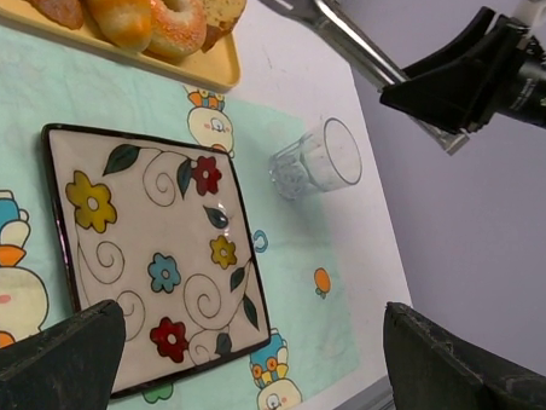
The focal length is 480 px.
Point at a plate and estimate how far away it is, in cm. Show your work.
Pixel: (151, 218)
Opposite edges: (132, 134), (186, 375)
Apparent span = sqrt((186 - 132)^2 + (375 - 134)^2) = 247 px
Real span: about 21.2 cm
Depth = focal length * real span / apparent span = 480 * 21.2 / 247 = 41.2 cm
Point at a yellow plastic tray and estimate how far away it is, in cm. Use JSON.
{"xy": [216, 68], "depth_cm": 55.3}
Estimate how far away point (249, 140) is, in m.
0.574
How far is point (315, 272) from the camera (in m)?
0.619
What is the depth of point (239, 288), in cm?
48.3
